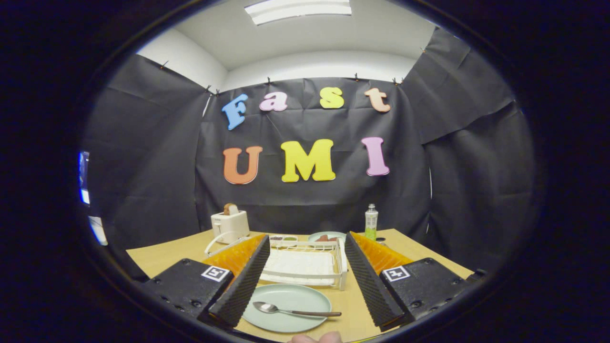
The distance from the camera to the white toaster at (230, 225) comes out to 23.8 inches.
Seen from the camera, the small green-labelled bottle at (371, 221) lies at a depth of 24.9 inches.
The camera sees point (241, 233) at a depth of 27.1 inches.
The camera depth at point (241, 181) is 39.2 inches.
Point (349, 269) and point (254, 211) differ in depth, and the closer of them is point (349, 269).
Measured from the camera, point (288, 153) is 39.8 inches away.
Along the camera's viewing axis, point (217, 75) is 44.6 inches out.
